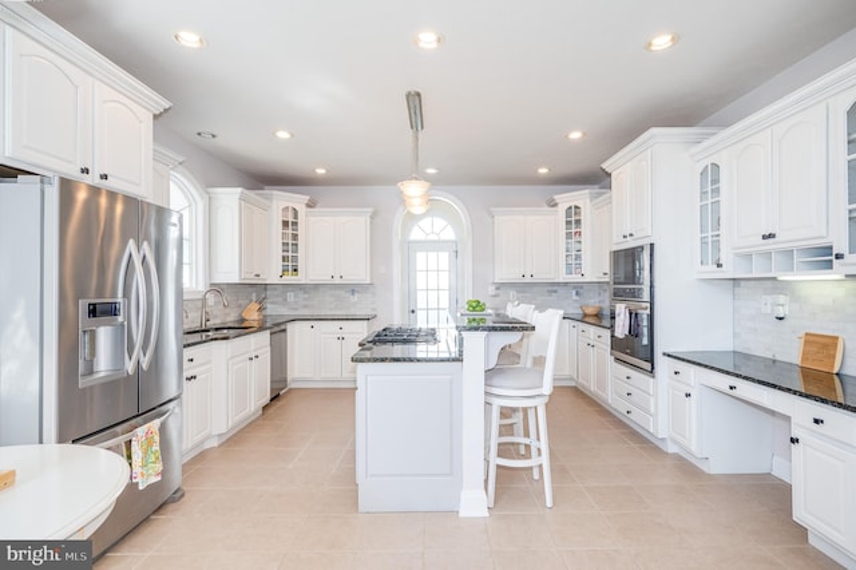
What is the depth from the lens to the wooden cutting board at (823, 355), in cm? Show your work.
Opposite edges: (799, 350), (843, 355)
True size parallel to the image plane ≈ 25.6 cm
Apparent size = √((843 − 799)² + (355 − 350)²) = 44 px
Focal length ≈ 430 px
Distance = focal length × true size ÷ apparent size = 430 × 25.6 ÷ 44 = 250.2 cm
